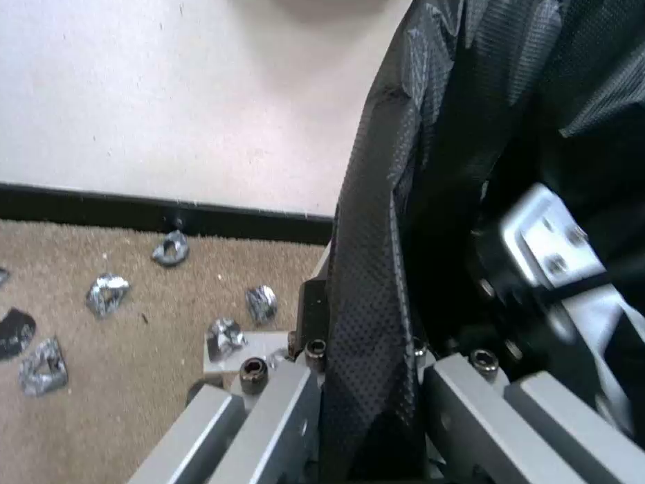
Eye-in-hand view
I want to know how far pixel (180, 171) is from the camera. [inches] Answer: Its depth is about 22 inches.
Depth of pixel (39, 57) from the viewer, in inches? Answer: It's 17 inches away.
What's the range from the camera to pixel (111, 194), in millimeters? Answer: I'd say 552 millimeters.
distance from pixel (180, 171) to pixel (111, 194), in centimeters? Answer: Estimated: 12 centimeters.
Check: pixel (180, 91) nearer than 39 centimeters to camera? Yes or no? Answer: no
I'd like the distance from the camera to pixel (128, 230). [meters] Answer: Approximately 0.58 meters.
